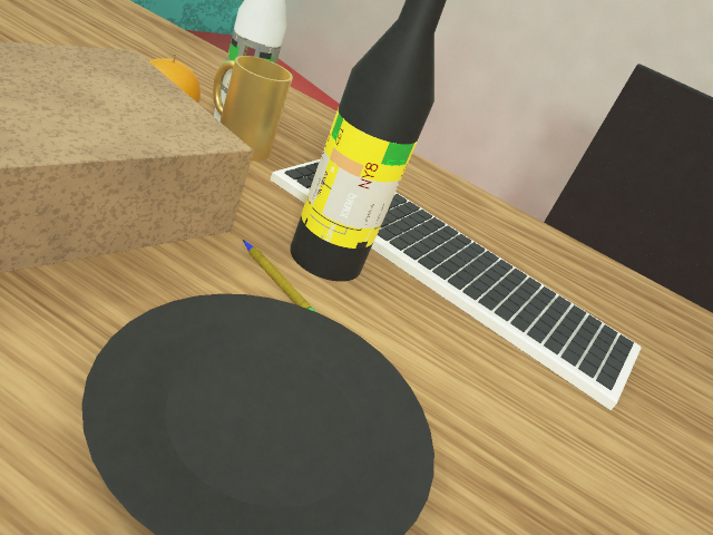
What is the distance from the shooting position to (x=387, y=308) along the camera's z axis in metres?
0.599

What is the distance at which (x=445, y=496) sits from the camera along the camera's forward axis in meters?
0.436

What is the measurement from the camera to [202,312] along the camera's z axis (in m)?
0.483

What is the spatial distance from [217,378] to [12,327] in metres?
0.142

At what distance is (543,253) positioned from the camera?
82.7cm

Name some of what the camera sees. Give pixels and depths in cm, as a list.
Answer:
- plate (255, 424): 42.5 cm
- keyboard (496, 294): 65.8 cm
- pen (277, 276): 56.5 cm
- mug (253, 100): 70.9 cm

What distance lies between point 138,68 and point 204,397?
0.367 m

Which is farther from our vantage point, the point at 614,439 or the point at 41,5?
the point at 41,5

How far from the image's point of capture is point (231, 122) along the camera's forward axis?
2.390 ft

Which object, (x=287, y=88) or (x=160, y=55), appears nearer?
(x=287, y=88)

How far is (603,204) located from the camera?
180.0 cm

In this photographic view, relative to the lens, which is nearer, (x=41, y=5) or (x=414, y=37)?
(x=414, y=37)

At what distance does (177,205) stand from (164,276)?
65 millimetres

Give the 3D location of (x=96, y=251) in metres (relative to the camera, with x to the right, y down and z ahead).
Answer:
(-0.212, -0.013, 0.512)

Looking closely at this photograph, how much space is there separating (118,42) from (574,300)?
0.727 m

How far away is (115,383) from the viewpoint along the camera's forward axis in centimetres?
40.0

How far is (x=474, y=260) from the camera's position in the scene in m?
0.711

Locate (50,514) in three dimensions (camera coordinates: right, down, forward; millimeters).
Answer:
(-163, 131, 334)
